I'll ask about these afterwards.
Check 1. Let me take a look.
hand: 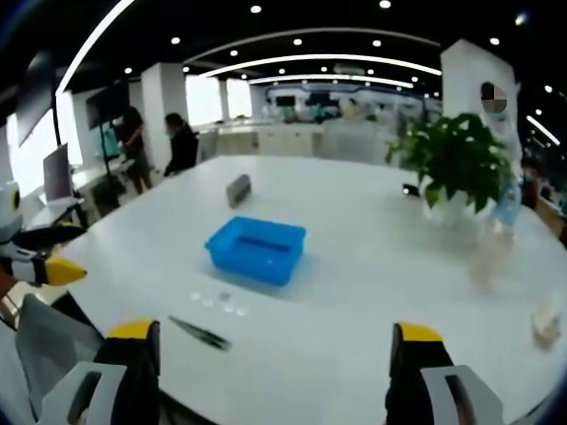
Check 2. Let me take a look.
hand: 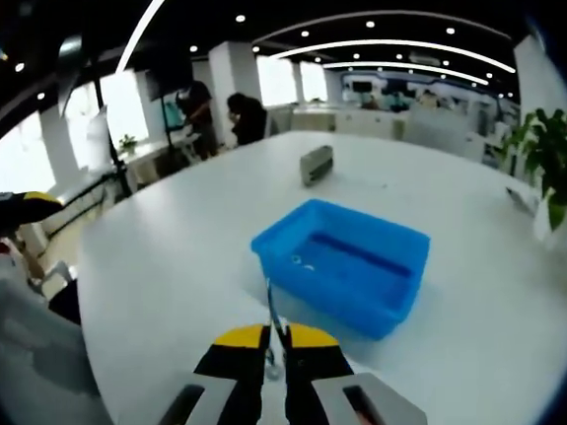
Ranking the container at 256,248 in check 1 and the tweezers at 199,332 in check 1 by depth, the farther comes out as the container.
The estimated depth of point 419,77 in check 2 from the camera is 3.647 m.
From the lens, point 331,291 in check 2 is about 0.169 m away.
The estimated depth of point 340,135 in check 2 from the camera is 0.958 m.
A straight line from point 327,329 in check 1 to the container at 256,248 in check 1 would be 0.235 m long.
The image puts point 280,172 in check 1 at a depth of 0.931 m.
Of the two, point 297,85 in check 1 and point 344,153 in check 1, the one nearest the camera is point 344,153 in check 1.
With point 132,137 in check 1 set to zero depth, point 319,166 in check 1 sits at -0.882 m.
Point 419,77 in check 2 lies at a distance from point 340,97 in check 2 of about 2.539 m.
